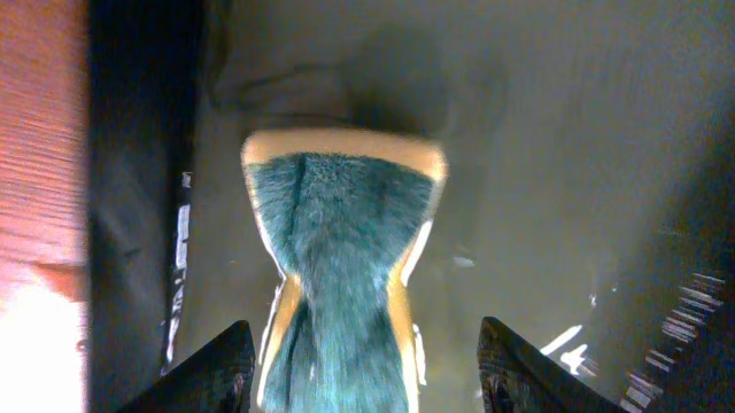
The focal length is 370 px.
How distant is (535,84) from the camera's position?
0.358 feet

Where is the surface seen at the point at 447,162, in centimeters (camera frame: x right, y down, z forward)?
(2.5, -1.4, 11.8)

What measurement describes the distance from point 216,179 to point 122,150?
3.3 cm

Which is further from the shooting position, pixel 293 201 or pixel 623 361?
pixel 623 361

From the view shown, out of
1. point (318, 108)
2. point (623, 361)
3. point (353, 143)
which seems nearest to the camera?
point (353, 143)

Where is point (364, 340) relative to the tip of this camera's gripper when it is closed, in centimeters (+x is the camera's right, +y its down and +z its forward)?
(0.0, 0.5, 1.4)

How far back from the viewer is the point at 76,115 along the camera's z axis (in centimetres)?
12.5

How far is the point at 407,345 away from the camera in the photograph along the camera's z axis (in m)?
0.116

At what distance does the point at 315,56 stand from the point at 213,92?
0.111ft

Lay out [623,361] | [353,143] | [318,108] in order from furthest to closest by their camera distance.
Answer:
[623,361], [318,108], [353,143]

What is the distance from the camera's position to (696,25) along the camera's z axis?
4.00 inches

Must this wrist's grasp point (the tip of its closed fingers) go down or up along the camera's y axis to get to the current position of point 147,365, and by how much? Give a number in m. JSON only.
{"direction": "down", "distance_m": 0.022}

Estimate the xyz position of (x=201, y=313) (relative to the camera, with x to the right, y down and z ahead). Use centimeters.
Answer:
(-6.4, 4.0, 14.1)

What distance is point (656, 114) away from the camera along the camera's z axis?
10.9cm

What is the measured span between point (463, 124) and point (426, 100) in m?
0.013

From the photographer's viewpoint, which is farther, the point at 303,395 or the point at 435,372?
the point at 435,372

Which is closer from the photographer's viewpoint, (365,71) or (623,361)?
(365,71)

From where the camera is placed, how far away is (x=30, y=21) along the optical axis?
0.382 ft

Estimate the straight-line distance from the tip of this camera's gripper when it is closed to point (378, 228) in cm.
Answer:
2.9

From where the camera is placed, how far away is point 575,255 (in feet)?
0.410

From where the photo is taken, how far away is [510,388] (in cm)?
7.6

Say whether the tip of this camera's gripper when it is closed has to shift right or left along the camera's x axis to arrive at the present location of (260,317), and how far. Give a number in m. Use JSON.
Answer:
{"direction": "left", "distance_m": 0.040}

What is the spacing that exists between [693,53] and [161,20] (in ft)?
0.475

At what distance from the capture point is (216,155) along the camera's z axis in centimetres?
12.1

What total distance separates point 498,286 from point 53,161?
0.163m

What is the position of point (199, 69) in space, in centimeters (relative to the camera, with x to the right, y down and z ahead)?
(-5.1, -4.2, 11.2)

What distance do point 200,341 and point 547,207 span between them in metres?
0.137
